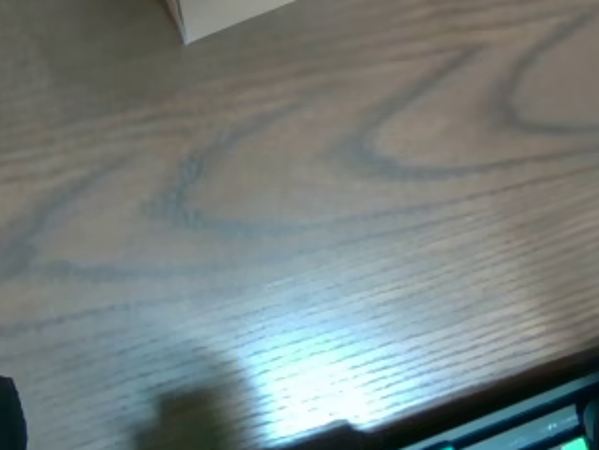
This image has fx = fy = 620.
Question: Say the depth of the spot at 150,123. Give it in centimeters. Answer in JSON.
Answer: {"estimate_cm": 35.2}

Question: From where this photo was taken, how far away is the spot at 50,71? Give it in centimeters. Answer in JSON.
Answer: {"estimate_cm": 34.4}

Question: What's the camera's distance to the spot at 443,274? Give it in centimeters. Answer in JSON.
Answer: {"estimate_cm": 37.7}

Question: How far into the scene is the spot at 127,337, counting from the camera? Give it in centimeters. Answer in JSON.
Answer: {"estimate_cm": 35.5}

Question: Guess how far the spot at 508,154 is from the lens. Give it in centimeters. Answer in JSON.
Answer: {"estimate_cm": 37.9}

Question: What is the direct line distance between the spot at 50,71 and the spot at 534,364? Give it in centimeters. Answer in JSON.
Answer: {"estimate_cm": 33.5}

